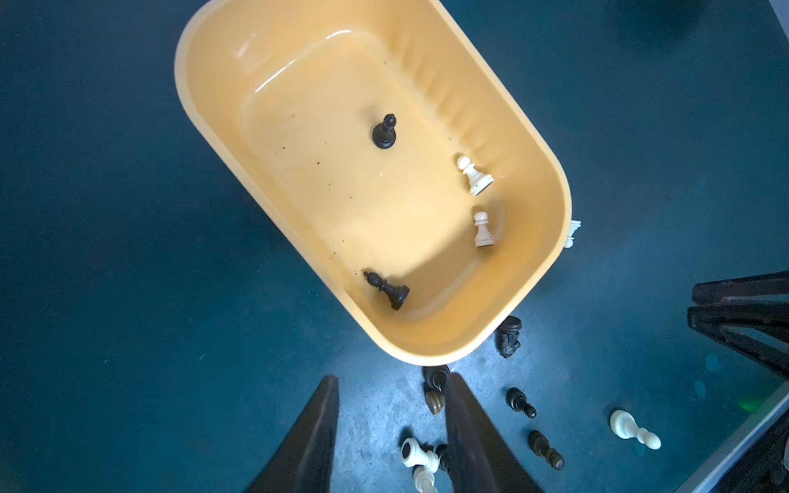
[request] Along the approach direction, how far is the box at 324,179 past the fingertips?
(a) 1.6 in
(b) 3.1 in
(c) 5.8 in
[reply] c
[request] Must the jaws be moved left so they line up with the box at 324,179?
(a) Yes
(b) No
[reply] a
